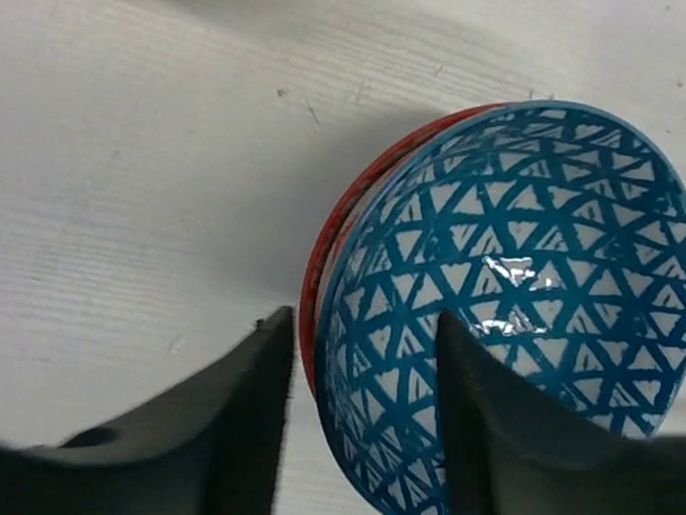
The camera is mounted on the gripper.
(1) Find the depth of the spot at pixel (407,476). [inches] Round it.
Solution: 7in.
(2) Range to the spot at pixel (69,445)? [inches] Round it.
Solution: Looks like 3in.
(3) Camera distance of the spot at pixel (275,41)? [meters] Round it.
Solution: Somewhere near 0.20m.
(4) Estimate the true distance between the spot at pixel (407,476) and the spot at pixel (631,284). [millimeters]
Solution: Roughly 88mm.
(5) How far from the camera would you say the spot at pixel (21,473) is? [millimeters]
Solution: Around 42mm.
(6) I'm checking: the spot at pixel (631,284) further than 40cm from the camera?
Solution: no
